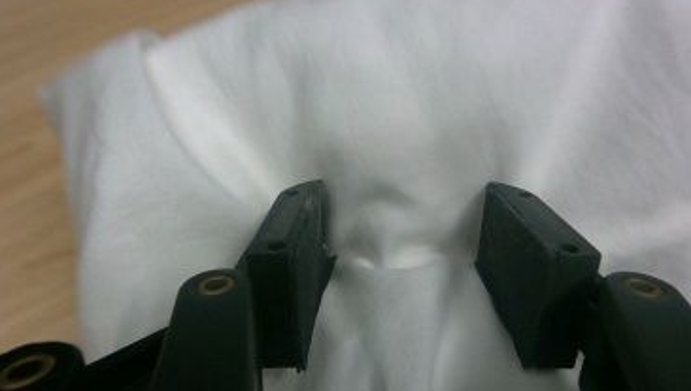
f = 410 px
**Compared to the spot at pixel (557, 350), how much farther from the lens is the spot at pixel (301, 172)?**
I'd say 52 mm.

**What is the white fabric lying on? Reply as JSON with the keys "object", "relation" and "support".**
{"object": "white fabric", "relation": "on", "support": "light brown wood-like surface"}

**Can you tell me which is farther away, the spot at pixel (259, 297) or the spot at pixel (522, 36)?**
The farther one is the spot at pixel (522, 36).

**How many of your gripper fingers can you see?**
Two fingers

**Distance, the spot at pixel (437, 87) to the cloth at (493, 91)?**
Just about 17 mm.

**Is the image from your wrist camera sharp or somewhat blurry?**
Somewhat blurry

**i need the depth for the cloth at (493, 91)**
I'd say 124 mm.

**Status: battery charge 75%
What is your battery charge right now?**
My battery charge is 75%.

